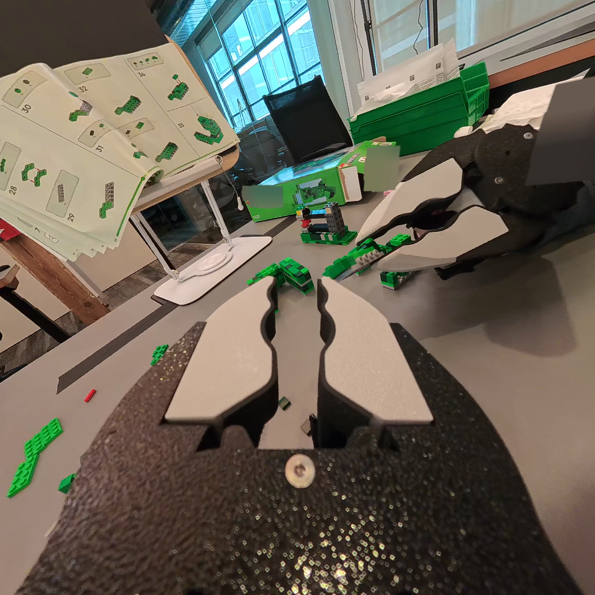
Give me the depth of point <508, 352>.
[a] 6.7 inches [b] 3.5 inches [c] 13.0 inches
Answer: [a] 6.7 inches
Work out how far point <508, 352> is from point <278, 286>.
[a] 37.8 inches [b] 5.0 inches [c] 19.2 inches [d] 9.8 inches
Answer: [d] 9.8 inches
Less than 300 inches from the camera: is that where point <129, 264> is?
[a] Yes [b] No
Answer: [a] Yes
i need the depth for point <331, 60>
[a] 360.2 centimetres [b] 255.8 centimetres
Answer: [a] 360.2 centimetres
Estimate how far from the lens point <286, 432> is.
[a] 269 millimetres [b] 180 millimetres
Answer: [b] 180 millimetres
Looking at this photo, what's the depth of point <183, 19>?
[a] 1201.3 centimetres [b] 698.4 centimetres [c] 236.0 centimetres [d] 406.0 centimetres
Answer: [d] 406.0 centimetres
